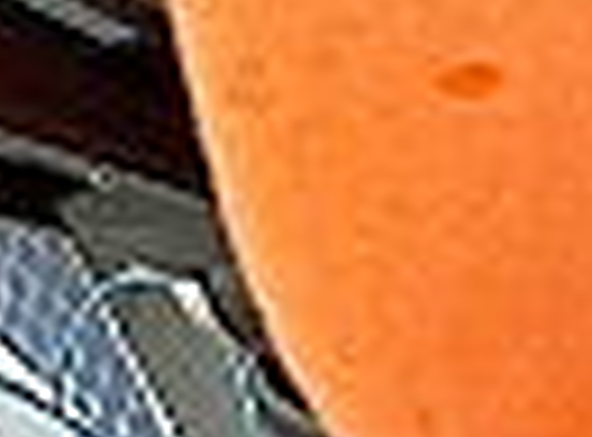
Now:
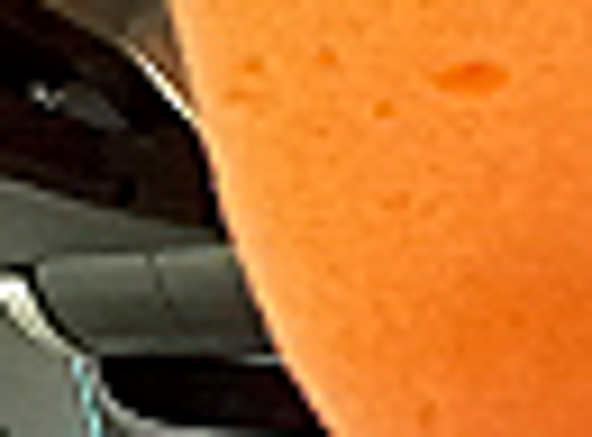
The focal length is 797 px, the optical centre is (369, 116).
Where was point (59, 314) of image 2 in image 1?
[230, 315]
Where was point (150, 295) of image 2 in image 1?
hidden
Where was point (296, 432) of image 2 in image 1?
hidden
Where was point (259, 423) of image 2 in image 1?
hidden
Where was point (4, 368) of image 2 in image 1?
[171, 357]
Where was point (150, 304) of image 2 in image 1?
hidden
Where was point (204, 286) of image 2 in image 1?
hidden
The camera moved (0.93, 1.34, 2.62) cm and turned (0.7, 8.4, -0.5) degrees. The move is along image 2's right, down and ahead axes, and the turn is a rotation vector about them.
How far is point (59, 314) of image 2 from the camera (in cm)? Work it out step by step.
In image 1: (230, 315)
Lens distortion: small
With the camera's turn undone = (230, 315) rotated by (-0.7, -8.4, 0.5) degrees = (103, 331)
Disparity in x = 103 - 59 = 44 px
Pixels from centre = 103 - 369 = -266 px
Depth = (focal length * move right - pixels from centre * move ahead) / disparity = (797 * 0.93 - (-266) * 2.62) / 44 = (741.21 - (-696.92)) / 44 = 1438.13 / 44 = 32.7 cm
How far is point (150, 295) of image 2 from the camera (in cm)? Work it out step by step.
In image 1: hidden, so can't triangulate
Depth by eye: about 29.6 cm
